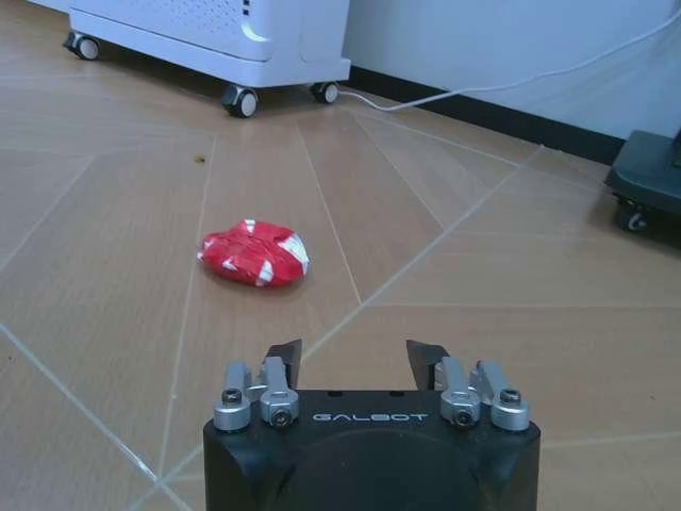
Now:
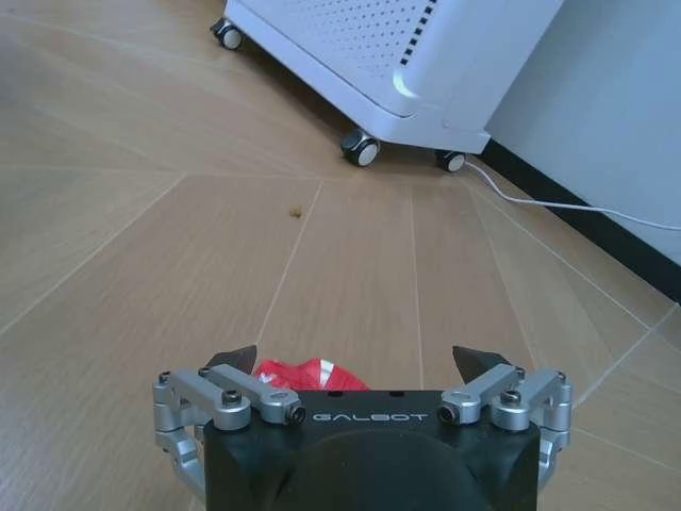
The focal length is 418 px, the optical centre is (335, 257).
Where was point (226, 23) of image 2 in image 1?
[76, 36]
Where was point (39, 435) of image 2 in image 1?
[56, 321]
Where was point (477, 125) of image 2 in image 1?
[334, 52]
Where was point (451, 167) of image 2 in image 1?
[329, 98]
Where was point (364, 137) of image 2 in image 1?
[239, 90]
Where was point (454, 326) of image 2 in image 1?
[356, 198]
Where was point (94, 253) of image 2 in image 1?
[41, 222]
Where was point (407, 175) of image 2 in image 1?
[290, 114]
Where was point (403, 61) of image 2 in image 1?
[245, 12]
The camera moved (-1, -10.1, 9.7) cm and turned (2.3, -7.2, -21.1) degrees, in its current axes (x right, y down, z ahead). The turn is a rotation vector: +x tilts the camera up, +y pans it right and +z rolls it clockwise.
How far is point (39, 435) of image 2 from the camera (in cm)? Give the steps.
Match in image 1: (56, 321)
Lens distortion: small
With the camera's turn undone = (56, 321) rotated by (-2.3, 7.2, 21.1) degrees = (118, 244)
Parallax in y = 244 - 435 = -191 px
Pixels from centre = 244 - 257 = -13 px
Depth = (focal length · move down - pixels from centre · move ahead) / parallax = (418 · (-10.1) - (-13) · 9.7) / (-191) = (-4221.8 - (-126.1)) / (-191) = -4095.7 / (-191) = 21.4 cm
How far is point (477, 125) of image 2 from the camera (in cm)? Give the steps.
Match in image 1: (334, 52)
Lens distortion: small
With the camera's turn undone = (334, 52) rotated by (-2.3, 7.2, 21.1) degrees = (456, 91)
Parallax in y = 91 - 125 = -34 px
Pixels from centre = 91 - 257 = -166 px
Depth = (focal length · move down - pixels from centre · move ahead) / parallax = (418 · (-10.1) - (-166) · 9.7) / (-34) = (-4221.8 - (-1610.2)) / (-34) = -2611.6 / (-34) = 76.8 cm
